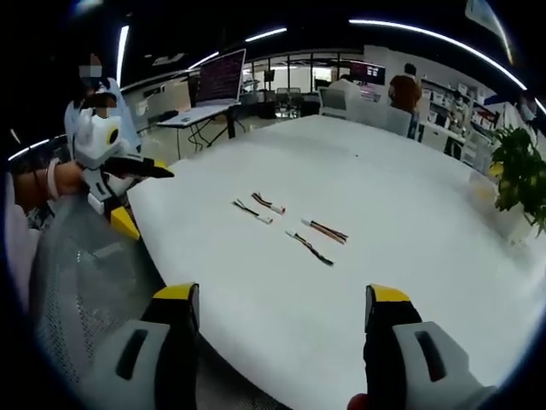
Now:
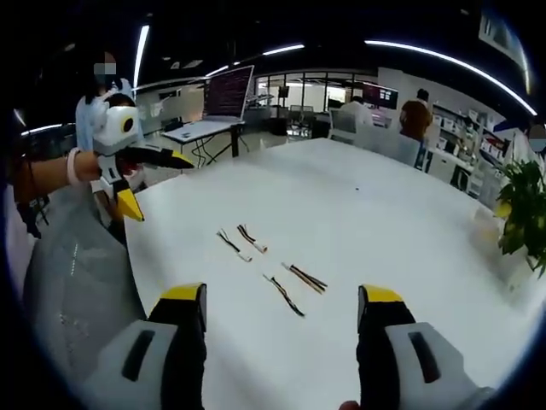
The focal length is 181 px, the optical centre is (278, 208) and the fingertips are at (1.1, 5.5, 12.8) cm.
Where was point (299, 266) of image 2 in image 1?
[318, 221]
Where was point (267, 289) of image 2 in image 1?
[291, 245]
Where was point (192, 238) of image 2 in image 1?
[207, 210]
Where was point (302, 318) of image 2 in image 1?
[330, 266]
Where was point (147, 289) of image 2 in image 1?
[167, 265]
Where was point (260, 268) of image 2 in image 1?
[282, 227]
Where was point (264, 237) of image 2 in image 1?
[278, 201]
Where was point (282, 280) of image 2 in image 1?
[305, 235]
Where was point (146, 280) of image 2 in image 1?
[165, 256]
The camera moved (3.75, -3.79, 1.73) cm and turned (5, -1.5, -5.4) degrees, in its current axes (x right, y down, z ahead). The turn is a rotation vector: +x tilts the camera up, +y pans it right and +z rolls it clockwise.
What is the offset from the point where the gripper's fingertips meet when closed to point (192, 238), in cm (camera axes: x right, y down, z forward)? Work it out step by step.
Match in image 1: (207, 210)
Lens distortion: too large to triangulate
Estimated depth ≈ 32.5 cm
Right of the camera ≈ -17.1 cm
Down from the camera ≈ 5.9 cm
Offset = (right, down, depth) - fingertips = (-17.1, 5.9, 32.5) - (1.1, 5.5, 12.8) = (-18.2, 0.4, 19.7) cm
Is that point where the fingertips would close? no
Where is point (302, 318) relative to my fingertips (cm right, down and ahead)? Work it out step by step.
Match in image 1: (330, 266)
Lens distortion: significant, but it mostly cancels in the depth
With the camera's turn undone = (330, 266) rotated by (-5, 1.5, 5.4) degrees = (330, 290)
Parallax in x = 330 - 302 = 28 px
Pixels from centre = 330 - 278 = 52 px
Depth = (focal length * move right - pixels from centre * move ahead) / parallax = (181 * 3.75 - 52 * 1.73) / 28 = (678.75 - 89.96) / 28 = 588.79 / 28 = 21.0 cm
Right of the camera ≈ 3.2 cm
Down from the camera ≈ 14.7 cm
Offset = (right, down, depth) - fingertips = (3.2, 14.7, 21.0) - (1.1, 5.5, 12.8) = (2.1, 9.2, 8.2) cm
Is that point where the fingertips would close? no
